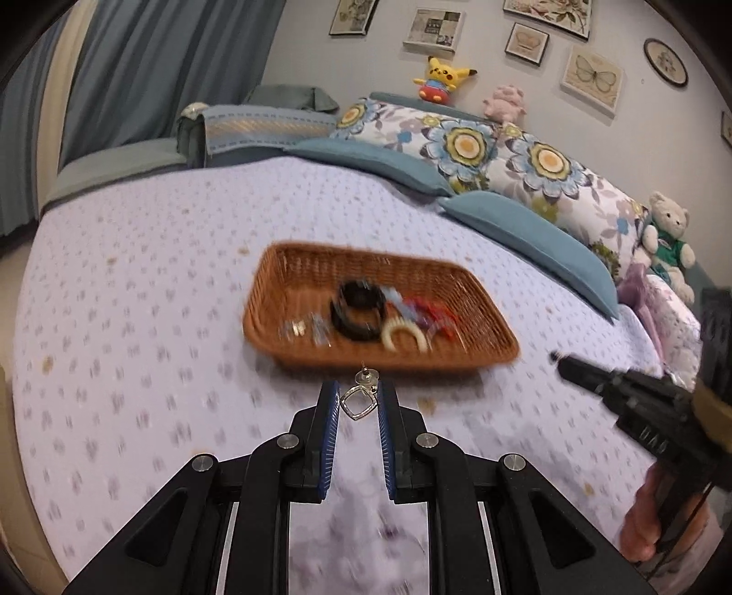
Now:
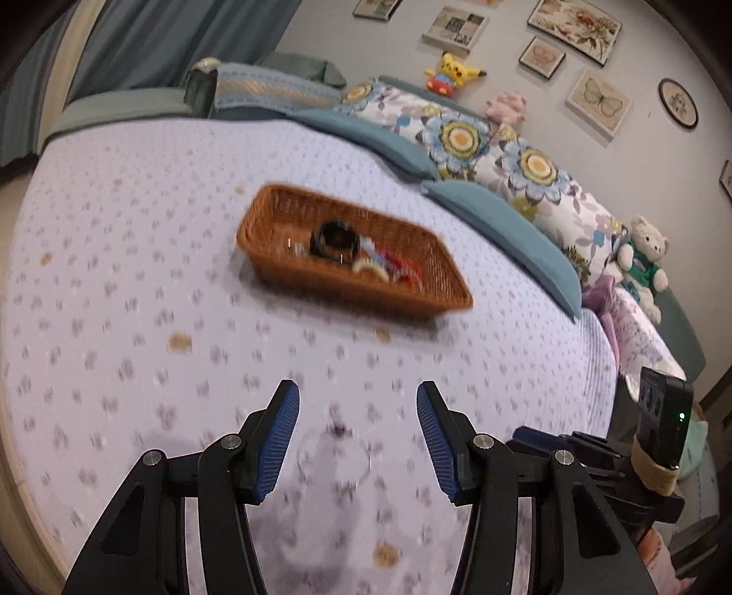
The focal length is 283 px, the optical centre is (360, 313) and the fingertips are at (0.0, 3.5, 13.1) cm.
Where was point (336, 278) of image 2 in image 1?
[367, 362]
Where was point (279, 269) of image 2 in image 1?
[300, 361]
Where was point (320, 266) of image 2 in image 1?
[345, 353]
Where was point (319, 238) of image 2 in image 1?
[339, 301]
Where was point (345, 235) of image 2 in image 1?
[368, 294]
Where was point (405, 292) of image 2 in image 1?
[446, 357]
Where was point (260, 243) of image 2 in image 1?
[272, 330]
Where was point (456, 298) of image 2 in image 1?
[500, 346]
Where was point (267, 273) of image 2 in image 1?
[287, 363]
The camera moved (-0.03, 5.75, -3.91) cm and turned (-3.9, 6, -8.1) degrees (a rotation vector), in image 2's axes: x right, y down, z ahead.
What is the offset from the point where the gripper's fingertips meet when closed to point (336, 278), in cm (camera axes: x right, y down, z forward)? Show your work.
Same point in image 1: (367, 362)
Lens distortion: small
Corrected for the turn = (367, 362) rotated by (3.9, -6, 8.1) degrees = (332, 341)
Shift in y = 341 - 278 = 63 px
Pixels from centre = 341 - 313 = 28 px
Depth = (focal length * move down - pixels from centre * move ahead) / shift = (283 * 5.75 - 28 * (-3.91)) / 63 = (1627.25 - (-109.48)) / 63 = 1736.73 / 63 = 27.6 cm
Right of the camera = (x - centre x) * depth / focal length = (336 - 360) * 27.6 / 283 = -2.3 cm
Down from the camera = (y - centre y) * depth / focal length = (278 - 313) * 27.6 / 283 = -3.4 cm
From the fingertips = (right, down, depth) - fingertips = (-2.3, -3.4, 27.6) - (0.0, 3.5, 13.1) = (-2.3, -6.9, 14.5) cm
Between the fingers? no
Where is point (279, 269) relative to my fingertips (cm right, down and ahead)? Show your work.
Same point in image 1: (300, 361)
Lens distortion: small
Corrected for the turn = (300, 361) rotated by (3.9, -6, 8.1) degrees = (264, 331)
Shift in y = 331 - 269 = 62 px
Pixels from centre = 331 - 313 = 18 px
Depth = (focal length * move down - pixels from centre * move ahead) / shift = (283 * 5.75 - 18 * (-3.91)) / 62 = (1627.25 - (-70.38)) / 62 = 1697.63 / 62 = 27.4 cm
Right of the camera: about -8.1 cm
Down from the camera: about -4.4 cm
From the fingertips = (right, down, depth) - fingertips = (-8.1, -4.4, 27.4) - (0.0, 3.5, 13.1) = (-8.1, -7.9, 14.3) cm
Between the fingers? no
